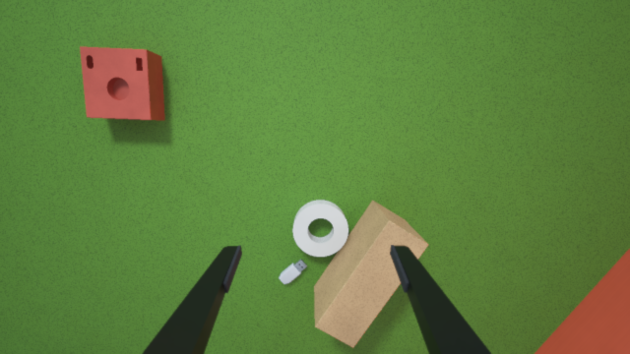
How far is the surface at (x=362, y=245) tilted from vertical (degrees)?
0
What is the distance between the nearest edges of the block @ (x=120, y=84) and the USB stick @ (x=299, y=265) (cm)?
23.4
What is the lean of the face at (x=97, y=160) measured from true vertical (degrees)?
90
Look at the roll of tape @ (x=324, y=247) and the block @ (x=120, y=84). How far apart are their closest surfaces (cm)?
19.2
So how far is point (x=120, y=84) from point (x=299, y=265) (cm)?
29.2
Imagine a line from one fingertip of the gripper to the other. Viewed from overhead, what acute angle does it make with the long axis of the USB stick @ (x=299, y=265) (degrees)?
41
